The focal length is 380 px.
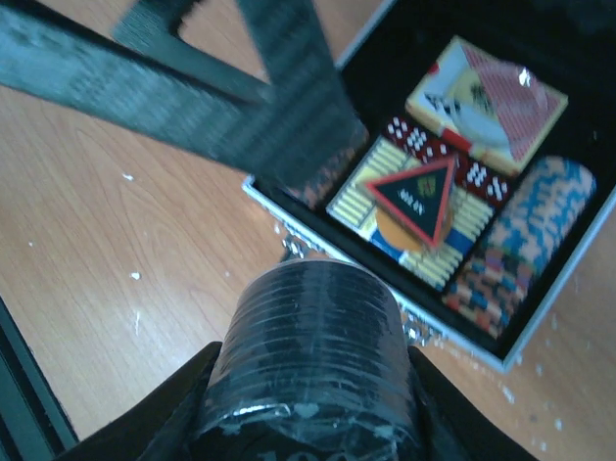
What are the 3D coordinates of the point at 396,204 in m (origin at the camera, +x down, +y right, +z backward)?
(-0.017, 0.056, -0.242)

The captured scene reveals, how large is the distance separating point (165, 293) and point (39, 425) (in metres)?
0.129

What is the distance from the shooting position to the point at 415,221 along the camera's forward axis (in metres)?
0.239

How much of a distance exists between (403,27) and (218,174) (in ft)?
0.609

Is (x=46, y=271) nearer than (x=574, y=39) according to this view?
No

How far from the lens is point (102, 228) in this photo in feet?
0.994

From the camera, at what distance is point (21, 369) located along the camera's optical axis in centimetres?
28.6

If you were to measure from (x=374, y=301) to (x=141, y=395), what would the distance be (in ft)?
0.852

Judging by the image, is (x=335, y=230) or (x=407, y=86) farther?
(x=407, y=86)

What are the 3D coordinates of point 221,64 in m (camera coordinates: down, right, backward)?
(-0.060, -0.031, -0.138)

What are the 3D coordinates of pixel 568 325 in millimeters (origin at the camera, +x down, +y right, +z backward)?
(65, 178, -258)

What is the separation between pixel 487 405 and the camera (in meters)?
0.252

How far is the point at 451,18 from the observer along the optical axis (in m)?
0.277

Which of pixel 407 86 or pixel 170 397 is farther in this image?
pixel 407 86

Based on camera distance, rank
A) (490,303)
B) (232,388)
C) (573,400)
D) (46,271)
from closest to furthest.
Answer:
(232,388)
(490,303)
(573,400)
(46,271)

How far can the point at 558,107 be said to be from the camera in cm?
26.0

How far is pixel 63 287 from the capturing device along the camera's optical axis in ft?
0.971

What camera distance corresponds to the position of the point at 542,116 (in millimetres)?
256

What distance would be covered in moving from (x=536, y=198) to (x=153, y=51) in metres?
0.225

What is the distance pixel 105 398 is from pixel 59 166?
0.625ft

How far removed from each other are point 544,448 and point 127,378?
288mm

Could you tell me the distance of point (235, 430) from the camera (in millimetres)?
64

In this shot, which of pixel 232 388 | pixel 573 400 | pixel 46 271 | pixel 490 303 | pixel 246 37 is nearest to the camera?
pixel 232 388
